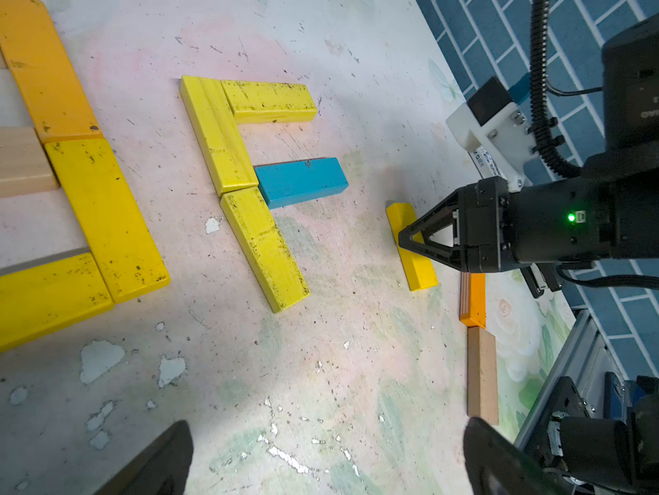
[INFO] in-plane offset from the gripper axis to the yellow plank at x=87, y=170: 5.4in to the left / 2.4in up.
[INFO] the yellow plank at x=87, y=170 approach-axis distance ahead of gripper: 4.0in.
